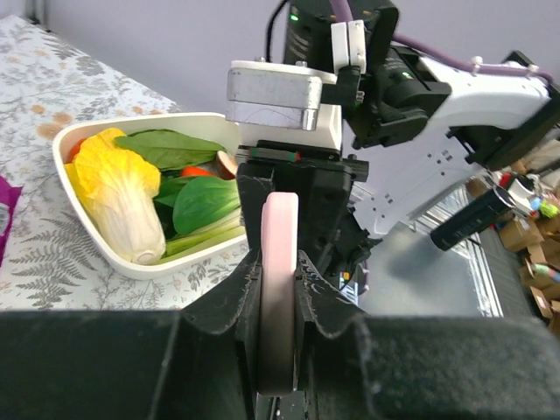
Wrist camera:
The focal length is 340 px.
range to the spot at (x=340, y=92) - 5.9 inches
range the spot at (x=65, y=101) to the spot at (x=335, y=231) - 25.3 inches
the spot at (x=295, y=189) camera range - 8.2 inches
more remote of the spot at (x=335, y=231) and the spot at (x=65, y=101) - the spot at (x=65, y=101)
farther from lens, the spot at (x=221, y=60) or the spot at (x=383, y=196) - the spot at (x=221, y=60)
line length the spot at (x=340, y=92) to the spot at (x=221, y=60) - 27.2 inches
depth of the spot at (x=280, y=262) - 4.6 inches
